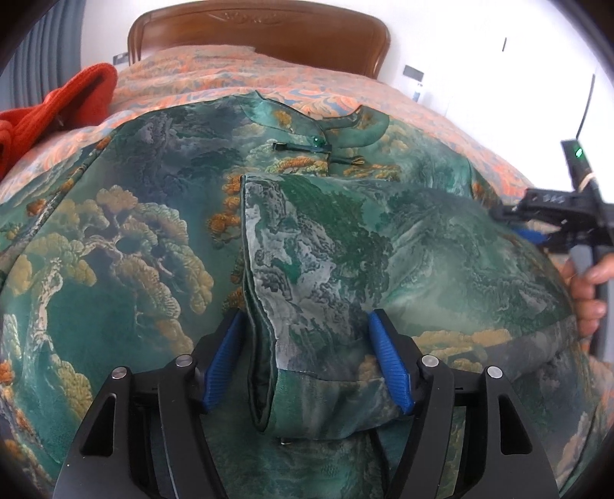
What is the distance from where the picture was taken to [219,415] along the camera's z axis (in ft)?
0.271

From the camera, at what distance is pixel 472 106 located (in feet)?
3.748

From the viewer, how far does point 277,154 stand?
0.182 meters

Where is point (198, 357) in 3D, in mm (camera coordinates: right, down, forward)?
(-39, 37, 75)

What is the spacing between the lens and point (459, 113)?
130.7 cm

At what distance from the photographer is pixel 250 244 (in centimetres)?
11.1

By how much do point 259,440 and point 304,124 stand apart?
227 mm

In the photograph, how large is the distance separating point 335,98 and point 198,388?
1.252ft

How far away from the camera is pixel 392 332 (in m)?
0.094

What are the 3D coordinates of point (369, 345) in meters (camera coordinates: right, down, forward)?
(0.031, 0.044, 0.108)

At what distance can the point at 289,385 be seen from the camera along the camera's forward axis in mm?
80

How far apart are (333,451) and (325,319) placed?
0.066m

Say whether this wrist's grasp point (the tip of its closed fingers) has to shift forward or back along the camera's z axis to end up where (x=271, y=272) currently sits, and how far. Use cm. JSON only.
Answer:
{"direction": "back", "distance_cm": 2.3}

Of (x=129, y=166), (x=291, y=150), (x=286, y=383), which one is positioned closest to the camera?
(x=286, y=383)

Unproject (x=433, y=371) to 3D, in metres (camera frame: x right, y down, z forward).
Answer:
(0.043, 0.039, 0.066)

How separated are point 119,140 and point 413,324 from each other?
10.09 inches

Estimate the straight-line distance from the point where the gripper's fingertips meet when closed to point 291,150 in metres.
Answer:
0.134

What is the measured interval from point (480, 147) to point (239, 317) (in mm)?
658

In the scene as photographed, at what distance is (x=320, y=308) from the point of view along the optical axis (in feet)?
0.358

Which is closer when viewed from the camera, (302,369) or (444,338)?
(302,369)

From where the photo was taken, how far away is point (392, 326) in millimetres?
99

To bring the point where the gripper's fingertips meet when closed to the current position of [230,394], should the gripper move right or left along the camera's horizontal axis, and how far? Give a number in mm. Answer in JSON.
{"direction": "left", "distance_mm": 33}

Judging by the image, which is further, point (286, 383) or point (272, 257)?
point (272, 257)

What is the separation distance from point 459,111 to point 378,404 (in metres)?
2.052

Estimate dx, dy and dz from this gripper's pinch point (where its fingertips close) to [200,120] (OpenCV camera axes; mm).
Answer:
(-94, -157, 45)

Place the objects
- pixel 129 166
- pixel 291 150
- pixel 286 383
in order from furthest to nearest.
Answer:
pixel 291 150, pixel 129 166, pixel 286 383
